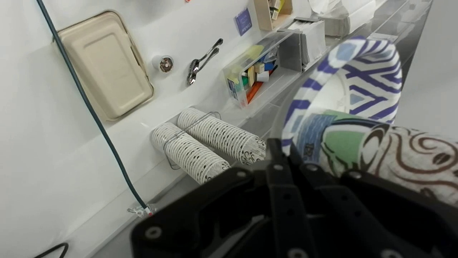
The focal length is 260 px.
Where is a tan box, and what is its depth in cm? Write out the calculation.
Location: (107, 68)
Edge pixels: (86, 20), (130, 109)
Apparent span = √((130 − 86)² + (109 − 20)²) = 99 px
Actual span ≈ 21.5 cm
Distance = focal length × actual span / apparent span = 260 × 21.5 / 99 = 56.5 cm
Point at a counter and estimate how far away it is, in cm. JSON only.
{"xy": [28, 136], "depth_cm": 59.1}
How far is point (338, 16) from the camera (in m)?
1.137
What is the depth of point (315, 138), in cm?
18.4
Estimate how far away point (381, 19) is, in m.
1.361
